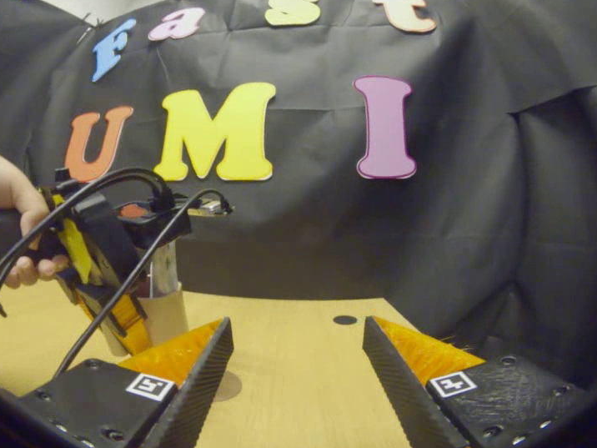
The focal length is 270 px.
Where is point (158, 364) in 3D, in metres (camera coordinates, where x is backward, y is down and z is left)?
(-0.089, 0.071, 0.060)

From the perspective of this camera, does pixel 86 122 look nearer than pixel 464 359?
No

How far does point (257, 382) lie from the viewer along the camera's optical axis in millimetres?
317

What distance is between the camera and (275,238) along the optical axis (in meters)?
0.678

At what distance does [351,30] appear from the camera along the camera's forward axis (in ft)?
2.071

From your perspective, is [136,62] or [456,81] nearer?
[456,81]

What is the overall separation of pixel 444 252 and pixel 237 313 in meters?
0.536

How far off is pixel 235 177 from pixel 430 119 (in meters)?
0.545

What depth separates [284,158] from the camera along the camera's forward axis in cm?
65.6

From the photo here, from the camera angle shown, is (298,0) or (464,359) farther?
(298,0)

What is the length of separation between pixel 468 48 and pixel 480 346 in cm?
106.1

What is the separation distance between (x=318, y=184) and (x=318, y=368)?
46.2 centimetres

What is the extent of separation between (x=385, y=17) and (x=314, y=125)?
552 mm

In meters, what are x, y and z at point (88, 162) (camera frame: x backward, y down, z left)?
(-0.719, -0.232, 0.761)

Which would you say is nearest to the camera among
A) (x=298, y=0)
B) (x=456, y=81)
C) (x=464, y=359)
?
(x=464, y=359)

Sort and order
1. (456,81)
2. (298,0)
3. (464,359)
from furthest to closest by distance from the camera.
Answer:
(298,0), (456,81), (464,359)

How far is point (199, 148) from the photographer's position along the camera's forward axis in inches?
26.93

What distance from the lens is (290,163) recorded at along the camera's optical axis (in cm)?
65.4

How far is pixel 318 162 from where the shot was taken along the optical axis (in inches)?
25.21

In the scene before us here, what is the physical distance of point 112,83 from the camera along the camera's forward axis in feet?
2.361

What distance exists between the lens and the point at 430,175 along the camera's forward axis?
0.604 metres

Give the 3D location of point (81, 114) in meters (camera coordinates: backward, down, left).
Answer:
(-0.729, -0.480, 0.900)

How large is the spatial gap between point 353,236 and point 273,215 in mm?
209
